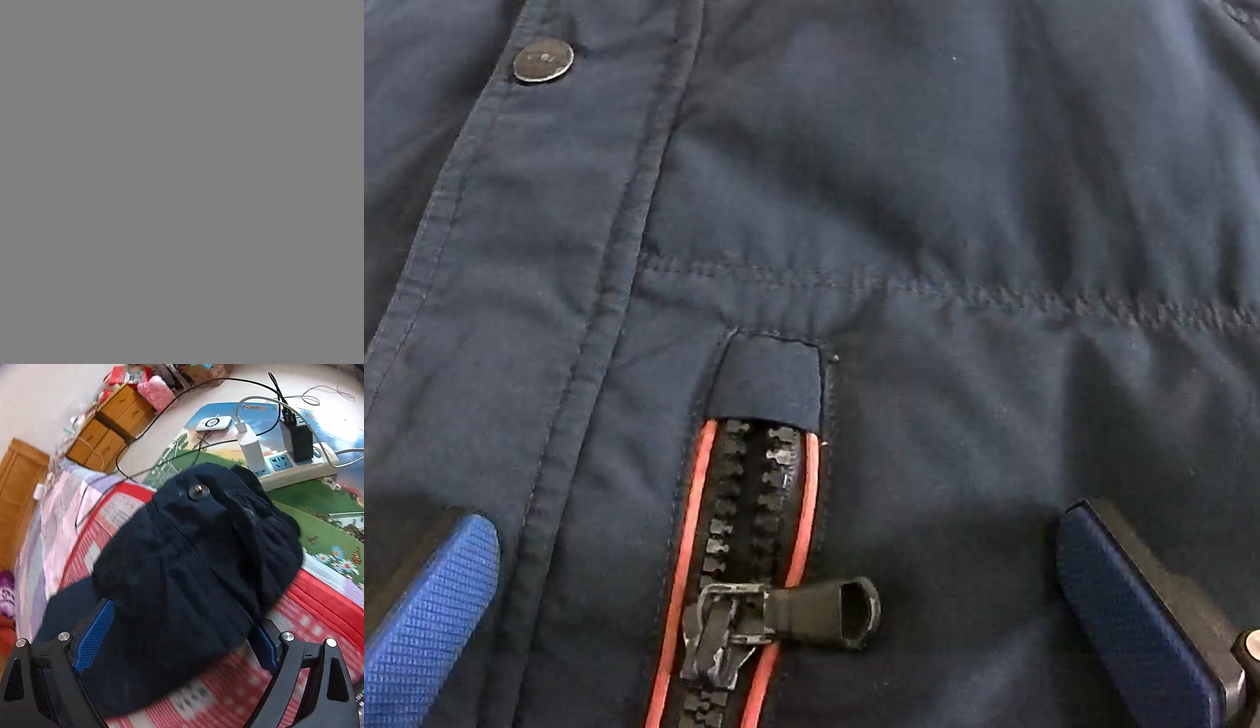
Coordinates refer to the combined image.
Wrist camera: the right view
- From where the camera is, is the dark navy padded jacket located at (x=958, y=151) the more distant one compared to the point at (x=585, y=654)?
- Yes
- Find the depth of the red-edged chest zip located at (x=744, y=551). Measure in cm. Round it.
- 10 cm
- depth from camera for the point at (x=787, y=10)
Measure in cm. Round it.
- 13 cm
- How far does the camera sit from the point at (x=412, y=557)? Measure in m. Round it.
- 0.07 m
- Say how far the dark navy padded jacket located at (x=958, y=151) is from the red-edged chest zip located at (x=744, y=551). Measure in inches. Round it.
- 4 in
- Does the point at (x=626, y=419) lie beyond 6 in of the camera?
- No
